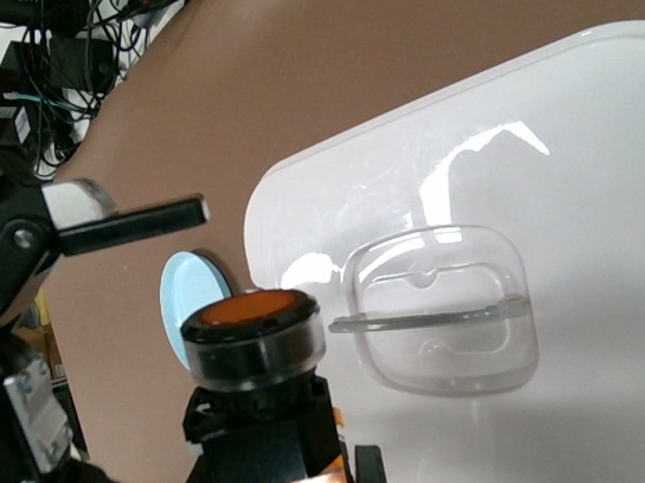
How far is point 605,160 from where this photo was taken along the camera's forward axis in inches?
9.23

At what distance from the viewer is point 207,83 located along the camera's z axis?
0.694 meters

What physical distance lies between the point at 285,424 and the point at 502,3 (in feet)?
1.286

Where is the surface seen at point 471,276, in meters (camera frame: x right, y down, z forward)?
(0.081, 0.019, 0.291)

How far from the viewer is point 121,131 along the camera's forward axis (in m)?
0.875

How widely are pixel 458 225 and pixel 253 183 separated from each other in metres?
0.397

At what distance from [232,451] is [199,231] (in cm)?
64.4

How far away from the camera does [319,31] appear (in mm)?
550

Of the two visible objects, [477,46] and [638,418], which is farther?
[477,46]

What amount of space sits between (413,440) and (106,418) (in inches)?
37.20

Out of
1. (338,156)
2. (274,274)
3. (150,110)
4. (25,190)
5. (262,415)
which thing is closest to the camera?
(262,415)

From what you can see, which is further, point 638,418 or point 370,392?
point 370,392

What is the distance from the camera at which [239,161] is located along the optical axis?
0.667m

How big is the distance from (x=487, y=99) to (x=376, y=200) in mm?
90

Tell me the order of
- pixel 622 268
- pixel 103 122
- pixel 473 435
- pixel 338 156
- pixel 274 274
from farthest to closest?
1. pixel 103 122
2. pixel 274 274
3. pixel 338 156
4. pixel 473 435
5. pixel 622 268

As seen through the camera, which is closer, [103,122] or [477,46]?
[477,46]

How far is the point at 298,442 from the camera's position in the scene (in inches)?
5.01

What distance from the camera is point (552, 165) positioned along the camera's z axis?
0.823ft

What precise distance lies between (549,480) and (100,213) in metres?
0.254

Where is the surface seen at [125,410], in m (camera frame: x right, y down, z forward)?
(-0.379, 0.326, 1.016)

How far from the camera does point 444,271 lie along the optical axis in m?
0.303

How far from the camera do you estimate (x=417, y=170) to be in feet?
1.004

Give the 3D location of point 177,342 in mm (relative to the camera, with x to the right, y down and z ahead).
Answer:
(-223, 155, 819)
